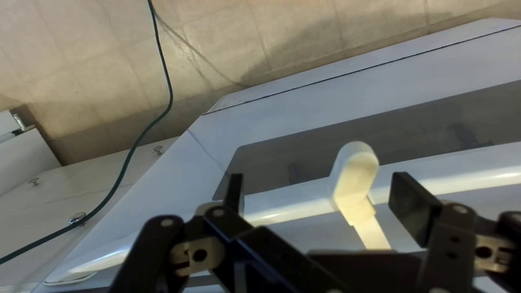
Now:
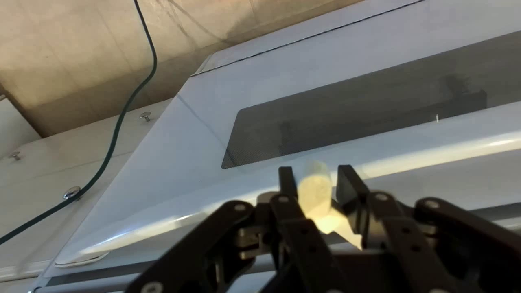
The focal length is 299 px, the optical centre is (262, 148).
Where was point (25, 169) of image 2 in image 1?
[41, 194]
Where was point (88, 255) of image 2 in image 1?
[76, 274]
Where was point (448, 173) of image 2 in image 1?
hidden
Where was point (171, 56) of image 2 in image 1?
[188, 96]
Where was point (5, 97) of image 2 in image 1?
[34, 127]
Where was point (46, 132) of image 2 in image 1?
[67, 160]
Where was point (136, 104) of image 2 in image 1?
[152, 138]
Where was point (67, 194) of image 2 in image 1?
[72, 219]
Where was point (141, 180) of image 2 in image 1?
[138, 207]
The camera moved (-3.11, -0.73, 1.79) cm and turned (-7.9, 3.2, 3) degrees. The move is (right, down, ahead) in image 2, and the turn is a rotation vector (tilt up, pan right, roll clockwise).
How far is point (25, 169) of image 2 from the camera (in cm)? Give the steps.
Match in image 1: (41, 194)
Lens distortion: small
With the camera's turn undone = (41, 194) rotated by (7.9, -3.2, -3) degrees = (19, 166)
Disparity in x = 19 - 25 = -6 px, too small to triangulate
Estimated depth: about 81.4 cm
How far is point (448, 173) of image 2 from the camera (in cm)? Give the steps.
Match in image 1: hidden, so can't triangulate
Estimated depth: about 22.9 cm
